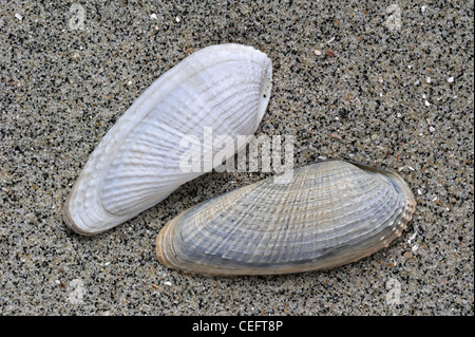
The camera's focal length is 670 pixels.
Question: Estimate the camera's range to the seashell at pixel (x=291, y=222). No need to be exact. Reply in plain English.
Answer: That's 13 centimeters.

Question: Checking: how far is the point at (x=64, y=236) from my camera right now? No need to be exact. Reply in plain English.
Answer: Its depth is about 13 centimeters.

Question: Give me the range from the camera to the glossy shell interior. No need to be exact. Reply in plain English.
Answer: About 13 centimeters from the camera.

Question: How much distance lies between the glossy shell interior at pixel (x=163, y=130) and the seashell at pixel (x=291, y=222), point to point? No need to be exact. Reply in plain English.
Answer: Approximately 3 centimeters.

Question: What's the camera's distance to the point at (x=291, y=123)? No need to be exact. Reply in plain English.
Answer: Roughly 14 centimeters.

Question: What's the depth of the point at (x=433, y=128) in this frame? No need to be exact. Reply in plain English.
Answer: 14 centimeters, roughly.

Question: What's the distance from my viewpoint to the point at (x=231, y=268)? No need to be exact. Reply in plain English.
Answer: Its depth is about 13 centimeters.

